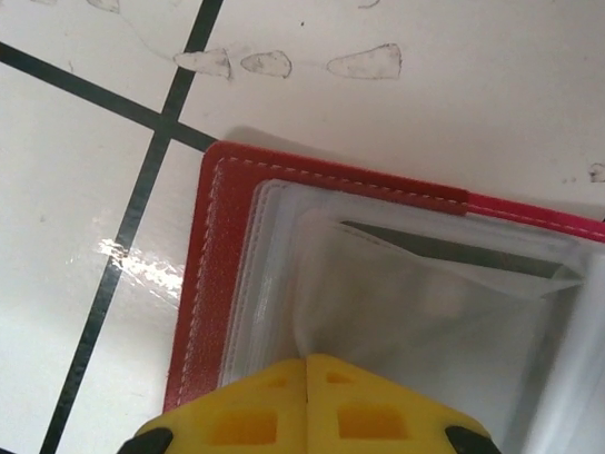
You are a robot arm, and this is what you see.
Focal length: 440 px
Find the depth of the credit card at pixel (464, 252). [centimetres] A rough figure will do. approx. 10 cm
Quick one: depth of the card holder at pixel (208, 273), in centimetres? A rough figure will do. approx. 10 cm
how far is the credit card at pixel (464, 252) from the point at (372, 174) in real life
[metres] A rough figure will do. approx. 0.03 m
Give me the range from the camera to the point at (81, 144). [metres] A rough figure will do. approx. 0.10 m
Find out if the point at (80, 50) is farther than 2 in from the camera yes
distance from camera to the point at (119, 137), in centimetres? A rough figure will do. approx. 10 cm
